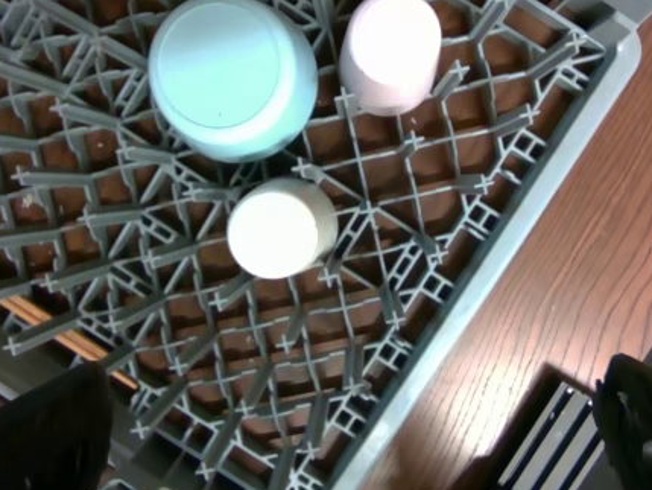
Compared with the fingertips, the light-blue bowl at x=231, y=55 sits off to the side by 0.076 m left.
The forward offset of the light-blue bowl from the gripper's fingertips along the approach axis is 0.261 m.
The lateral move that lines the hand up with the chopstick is 0.271 m left.
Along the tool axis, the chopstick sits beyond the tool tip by 0.270 m.
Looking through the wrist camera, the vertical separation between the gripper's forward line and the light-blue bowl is 0.036 m up.
